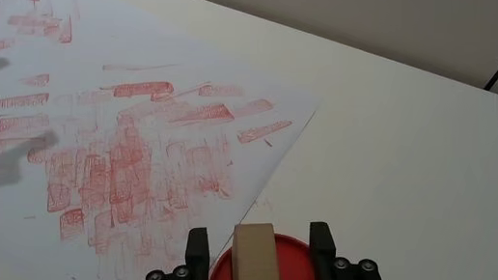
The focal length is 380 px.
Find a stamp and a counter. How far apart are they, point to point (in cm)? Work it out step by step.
Stamp: at (255, 272), depth: about 14.3 cm
Counter: at (442, 180), depth: about 26.3 cm
Difference in the image plane: about 13.3 cm
Depth difference = 26.3 - 14.3 = 12.0 cm
Total distance = sqrt(difference in the image plane^2 + depth difference^2) = sqrt(13.3^2 + 12.0^2) = 17.9 cm
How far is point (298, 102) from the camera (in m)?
0.292
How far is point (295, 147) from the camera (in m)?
0.265
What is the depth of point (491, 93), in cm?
32.1
